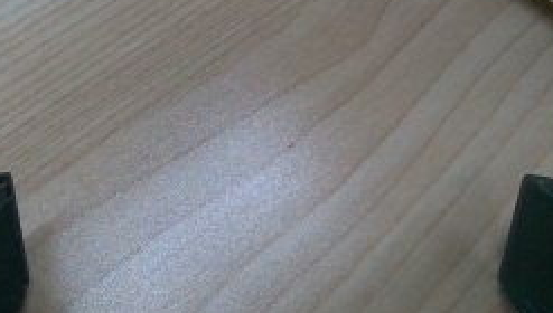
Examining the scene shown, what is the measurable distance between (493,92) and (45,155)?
0.344ft

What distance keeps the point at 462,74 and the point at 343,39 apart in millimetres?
30

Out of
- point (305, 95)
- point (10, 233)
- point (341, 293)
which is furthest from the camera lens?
point (305, 95)

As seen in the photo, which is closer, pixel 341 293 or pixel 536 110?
pixel 341 293

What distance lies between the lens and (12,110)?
107mm

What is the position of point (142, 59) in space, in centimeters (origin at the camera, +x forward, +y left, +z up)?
(11.7, 3.3, 2.3)

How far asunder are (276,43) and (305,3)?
0.015 metres

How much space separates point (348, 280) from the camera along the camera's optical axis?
0.318 ft

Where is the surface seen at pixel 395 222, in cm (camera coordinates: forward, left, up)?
(10.4, -2.5, -1.4)

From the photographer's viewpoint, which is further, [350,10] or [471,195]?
[350,10]

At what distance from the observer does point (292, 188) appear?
0.345ft

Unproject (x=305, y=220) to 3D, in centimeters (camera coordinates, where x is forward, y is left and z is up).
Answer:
(10.2, -0.6, -1.4)

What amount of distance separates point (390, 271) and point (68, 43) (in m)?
0.091

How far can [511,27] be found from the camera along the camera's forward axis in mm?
132

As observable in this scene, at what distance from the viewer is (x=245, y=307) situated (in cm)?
9.2

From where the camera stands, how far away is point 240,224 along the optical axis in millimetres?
100

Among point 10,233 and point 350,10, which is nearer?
point 10,233

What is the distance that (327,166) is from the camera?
108mm

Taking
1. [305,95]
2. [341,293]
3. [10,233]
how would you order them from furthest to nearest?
1. [305,95]
2. [341,293]
3. [10,233]

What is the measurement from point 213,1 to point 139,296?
0.252ft

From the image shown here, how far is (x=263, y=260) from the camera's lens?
0.319 feet

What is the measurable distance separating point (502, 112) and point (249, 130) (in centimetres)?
6.0

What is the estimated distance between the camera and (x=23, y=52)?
114mm
